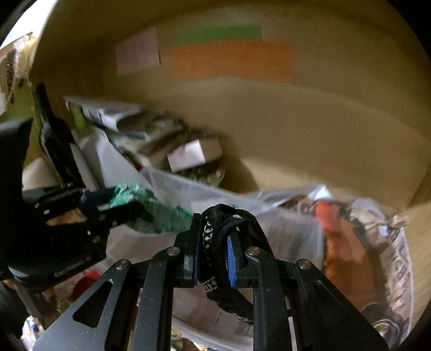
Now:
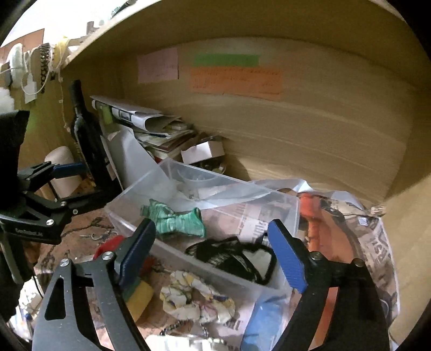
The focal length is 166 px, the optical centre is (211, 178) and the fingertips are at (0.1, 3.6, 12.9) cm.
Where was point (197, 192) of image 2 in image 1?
[189, 206]
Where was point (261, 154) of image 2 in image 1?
[268, 152]
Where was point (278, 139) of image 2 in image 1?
[288, 134]
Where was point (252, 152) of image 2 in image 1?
[257, 151]
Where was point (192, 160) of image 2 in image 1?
[180, 165]
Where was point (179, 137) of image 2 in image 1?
[163, 138]
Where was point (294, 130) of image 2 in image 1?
[310, 121]
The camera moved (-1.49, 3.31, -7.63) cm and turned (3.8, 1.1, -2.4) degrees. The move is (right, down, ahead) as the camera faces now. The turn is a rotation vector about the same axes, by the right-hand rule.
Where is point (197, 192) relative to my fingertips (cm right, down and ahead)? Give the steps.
Match in image 1: (189, 206)
Lens distortion: small
With the camera's turn undone = (189, 206) rotated by (-3.8, -1.1, 2.4) degrees = (184, 217)
Parallax in y = 217 − 192 = 25 px
Pixels from centre = 217 − 178 = 39 px
Depth = (focal length × move down − pixels from centre × move ahead) / parallax = (166 × 3.31 − 39 × (-7.63)) / 25 = (549.46 − (-297.57)) / 25 = 847.03 / 25 = 33.9 cm
Right of the camera = (x − centre x) × depth / focal length = (197 − 211) × 33.9 / 166 = -2.9 cm
Down from the camera = (y − centre y) × depth / focal length = (192 − 178) × 33.9 / 166 = 2.9 cm
Offset = (right, down, depth) − fingertips = (-2.9, 2.9, 33.9) − (0.1, 3.6, 12.9) = (-3.0, -0.7, 21.0) cm
Would the fingertips close on that exact spot? no
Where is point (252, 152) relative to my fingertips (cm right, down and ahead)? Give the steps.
Match in image 1: (257, 151)
Lens distortion: small
With the camera's turn undone = (257, 151) rotated by (-3.8, -1.1, 2.4) degrees = (254, 164)
Parallax in y = 164 − 152 = 12 px
Pixels from centre = 164 − 178 = -14 px
Depth = (focal length × move down − pixels from centre × move ahead) / parallax = (166 × 3.31 − (-14) × (-7.63)) / 12 = (549.46 − 106.82) / 12 = 442.64 / 12 = 36.9 cm
Right of the camera ≈ 9.4 cm
Down from the camera ≈ -5.9 cm
Offset = (right, down, depth) − fingertips = (9.4, -5.9, 36.9) − (0.1, 3.6, 12.9) = (9.3, -9.5, 24.0) cm
Would the fingertips close on that exact spot? no
